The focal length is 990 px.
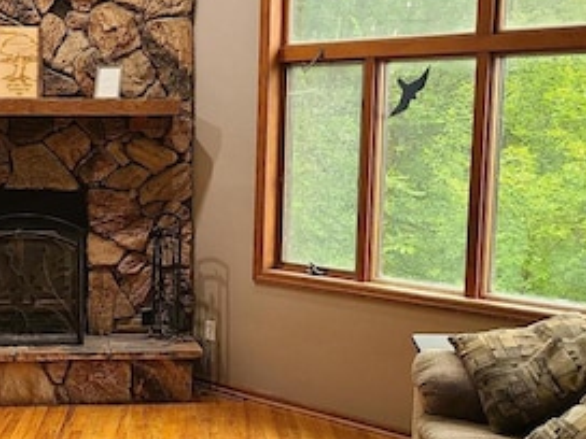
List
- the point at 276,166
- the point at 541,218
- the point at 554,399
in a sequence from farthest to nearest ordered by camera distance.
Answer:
the point at 276,166 > the point at 541,218 > the point at 554,399

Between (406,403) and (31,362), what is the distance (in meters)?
1.89

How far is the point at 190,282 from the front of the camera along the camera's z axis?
17.9 feet

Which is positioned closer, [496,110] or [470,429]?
[470,429]

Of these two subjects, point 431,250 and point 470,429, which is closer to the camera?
point 470,429

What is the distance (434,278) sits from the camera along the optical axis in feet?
15.6

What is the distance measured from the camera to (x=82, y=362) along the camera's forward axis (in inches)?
198

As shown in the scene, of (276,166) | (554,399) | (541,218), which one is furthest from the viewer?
(276,166)

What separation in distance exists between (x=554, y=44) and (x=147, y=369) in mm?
2497

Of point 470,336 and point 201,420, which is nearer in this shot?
point 470,336

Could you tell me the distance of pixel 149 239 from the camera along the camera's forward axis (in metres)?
5.38

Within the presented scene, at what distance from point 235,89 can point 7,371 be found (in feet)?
6.23

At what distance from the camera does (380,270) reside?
4944 millimetres

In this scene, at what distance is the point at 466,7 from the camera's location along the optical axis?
4.60 metres

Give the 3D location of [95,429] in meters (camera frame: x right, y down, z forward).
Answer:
(-0.94, 1.01, 4.65)

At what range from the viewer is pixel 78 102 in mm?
4994

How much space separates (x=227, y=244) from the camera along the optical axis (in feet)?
17.4

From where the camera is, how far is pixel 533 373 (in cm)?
338

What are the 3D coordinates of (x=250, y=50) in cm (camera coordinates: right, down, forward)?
(-22, -87, 515)

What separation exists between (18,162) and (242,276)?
53.9 inches

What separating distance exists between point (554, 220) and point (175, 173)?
2003 millimetres

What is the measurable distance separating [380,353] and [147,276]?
1389 millimetres

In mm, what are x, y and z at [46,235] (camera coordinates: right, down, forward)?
(-1338, 87, 5242)
